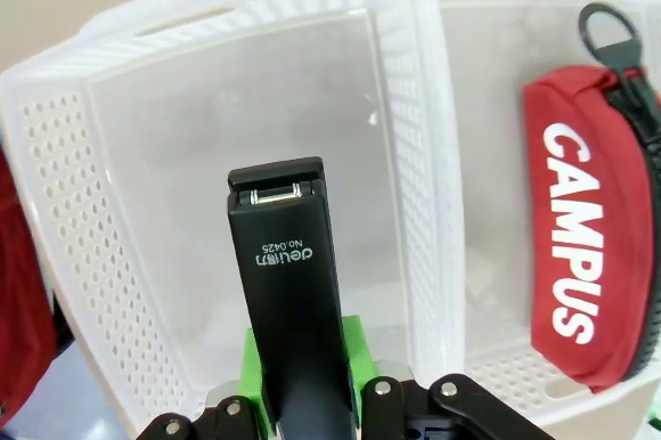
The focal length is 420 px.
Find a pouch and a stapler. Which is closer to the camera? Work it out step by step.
Pouch: pixel (581, 260), depth ≈ 22.0 cm
Stapler: pixel (288, 306), depth ≈ 11.5 cm
Depths: 11.5 < 22.0
Closer: stapler
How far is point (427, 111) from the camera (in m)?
0.173
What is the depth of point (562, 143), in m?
0.201
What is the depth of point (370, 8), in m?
0.206
